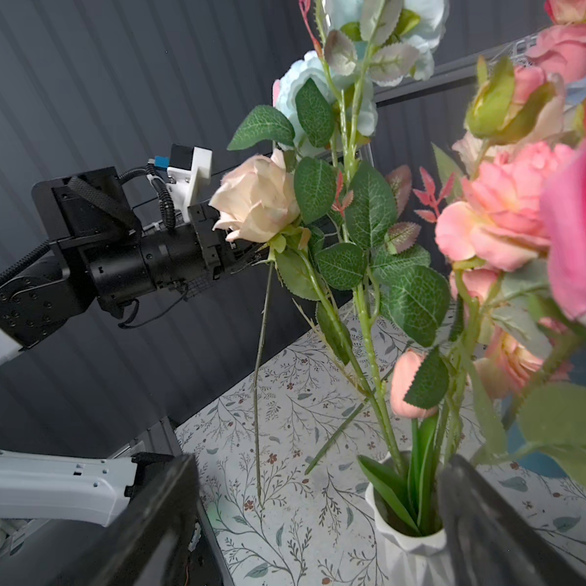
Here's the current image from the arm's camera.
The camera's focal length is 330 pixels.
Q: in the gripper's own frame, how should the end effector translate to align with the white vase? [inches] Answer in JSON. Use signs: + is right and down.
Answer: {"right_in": 2.5, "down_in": 6.5}
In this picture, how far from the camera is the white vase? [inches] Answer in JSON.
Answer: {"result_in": 8.7}
